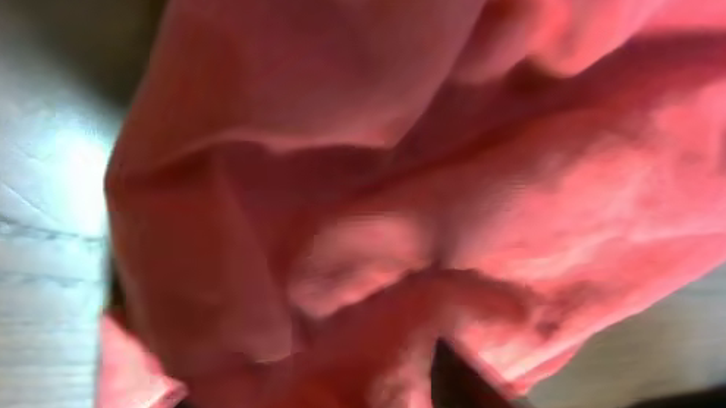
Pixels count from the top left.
### How far from the camera would you say the surface at column 147, row 22 is (mm)? No need to be exact. Tell me briefly.
Looks like 80mm.

### How far from the camera would you say the surface at column 194, row 399 is (mm)? No need to be exact. Tell me briefly.
Looks like 67mm.

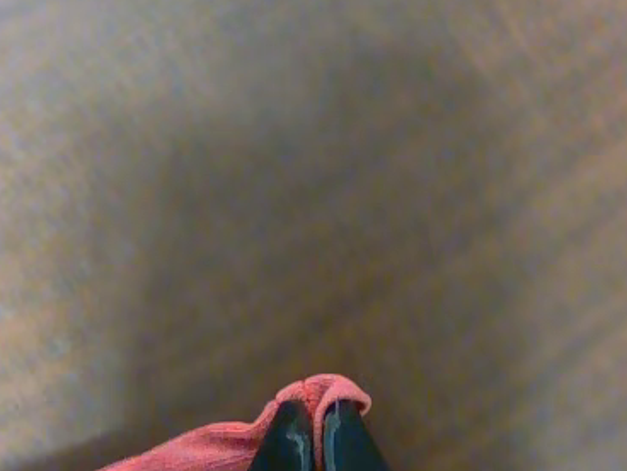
### How far from the camera would you say the surface at column 568, row 279 is (mm)? No need to be exact. Tell me briefly.
Looks like 98mm.

### How far from the camera would you say the surface at column 525, row 296 is (mm)? No need to be exact. Tell me briefly.
Looks like 98mm.

